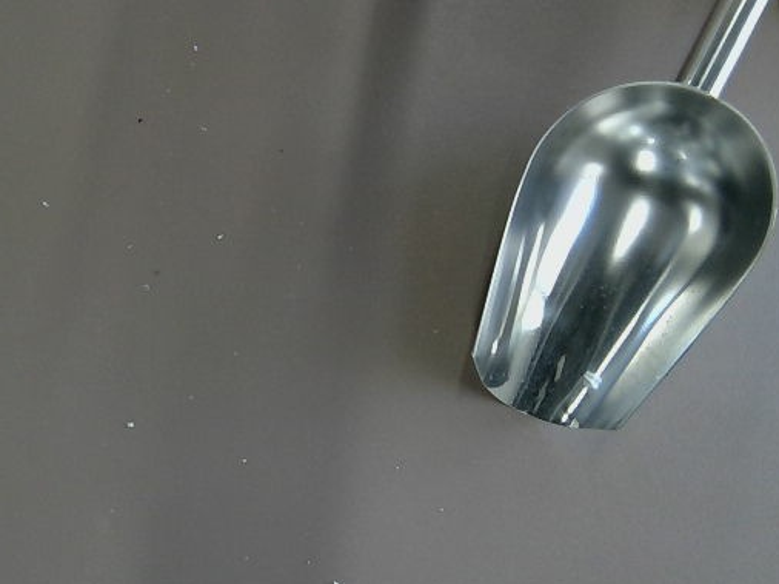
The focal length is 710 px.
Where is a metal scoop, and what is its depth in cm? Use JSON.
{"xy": [625, 255], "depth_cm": 29.6}
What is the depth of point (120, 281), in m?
0.334
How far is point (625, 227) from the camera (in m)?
0.296
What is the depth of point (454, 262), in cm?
32.5
